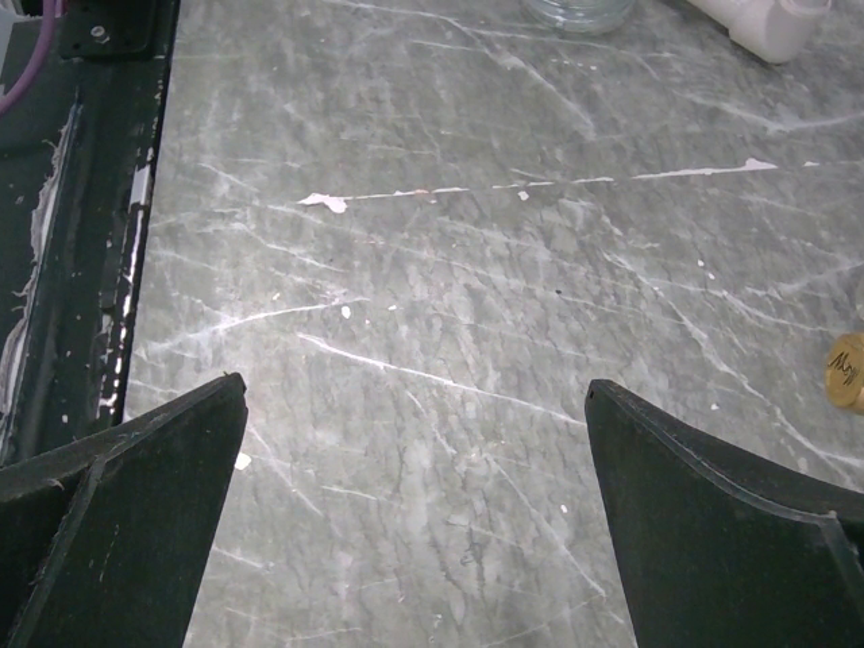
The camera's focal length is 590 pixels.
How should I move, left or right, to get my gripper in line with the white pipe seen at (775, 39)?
right

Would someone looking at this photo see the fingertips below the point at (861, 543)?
no

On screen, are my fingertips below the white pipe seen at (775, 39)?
yes

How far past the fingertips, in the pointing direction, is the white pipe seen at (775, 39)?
338 mm

